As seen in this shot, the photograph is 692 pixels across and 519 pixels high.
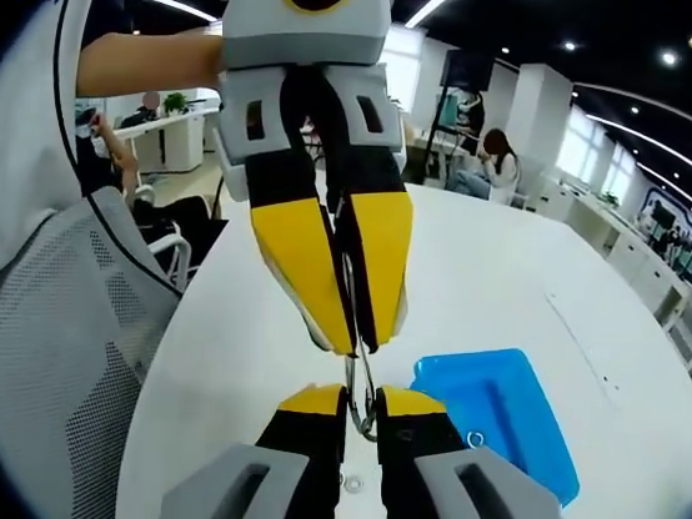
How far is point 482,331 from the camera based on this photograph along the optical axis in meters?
0.299

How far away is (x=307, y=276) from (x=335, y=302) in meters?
0.010

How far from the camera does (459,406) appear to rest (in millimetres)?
208

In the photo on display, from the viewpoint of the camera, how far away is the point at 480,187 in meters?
1.940

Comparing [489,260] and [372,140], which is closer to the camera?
[372,140]

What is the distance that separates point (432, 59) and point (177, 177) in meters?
4.115

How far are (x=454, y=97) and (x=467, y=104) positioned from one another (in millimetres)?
115

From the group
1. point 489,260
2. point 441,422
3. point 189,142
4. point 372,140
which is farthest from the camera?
point 189,142

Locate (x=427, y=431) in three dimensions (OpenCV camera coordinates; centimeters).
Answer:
(2.5, 5.4, 6.7)

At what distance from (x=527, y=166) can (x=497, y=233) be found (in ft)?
6.650

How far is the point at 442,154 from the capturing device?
6.772 ft

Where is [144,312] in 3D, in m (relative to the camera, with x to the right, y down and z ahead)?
(-0.234, 0.058, 0.235)

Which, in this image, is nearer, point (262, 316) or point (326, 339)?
point (326, 339)

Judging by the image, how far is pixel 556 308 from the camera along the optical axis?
0.354 meters

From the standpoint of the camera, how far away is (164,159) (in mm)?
2679

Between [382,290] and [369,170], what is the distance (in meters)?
0.041

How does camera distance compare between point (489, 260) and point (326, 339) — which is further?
point (489, 260)

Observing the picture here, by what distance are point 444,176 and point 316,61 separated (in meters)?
2.344

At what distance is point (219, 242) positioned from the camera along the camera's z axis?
377mm

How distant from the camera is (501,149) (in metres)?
1.784

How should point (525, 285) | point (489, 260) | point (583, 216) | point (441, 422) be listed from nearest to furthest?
1. point (441, 422)
2. point (525, 285)
3. point (489, 260)
4. point (583, 216)

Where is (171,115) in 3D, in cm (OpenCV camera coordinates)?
(-237.7, -194.3, 259.0)

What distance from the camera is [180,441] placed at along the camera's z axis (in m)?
0.144
